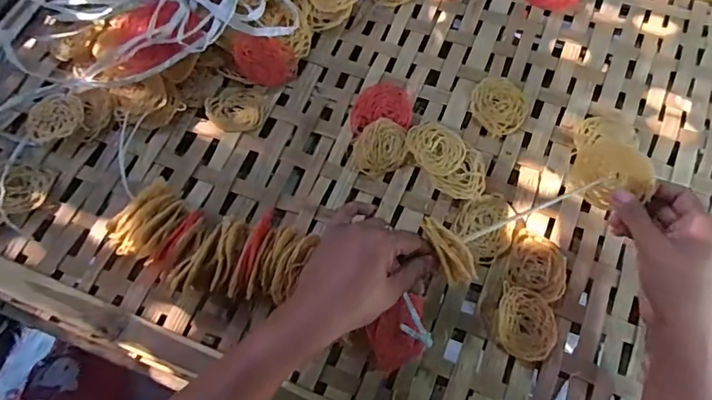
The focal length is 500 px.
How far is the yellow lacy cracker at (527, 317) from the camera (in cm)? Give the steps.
Edge pixels: (528, 288), (528, 362)
True span: about 7.0 cm
Apparent span = 362 - 288 = 74 px
Depth = focal length * true span / apparent span = 500 * 7.0 / 74 = 47.3 cm
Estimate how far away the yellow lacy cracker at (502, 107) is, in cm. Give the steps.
Edge pixels: (498, 77), (499, 137)
True span: about 6.6 cm
Apparent span = sqrt((499 - 498)^2 + (137 - 77)^2) = 60 px
Depth = focal length * true span / apparent span = 500 * 6.6 / 60 = 55.0 cm
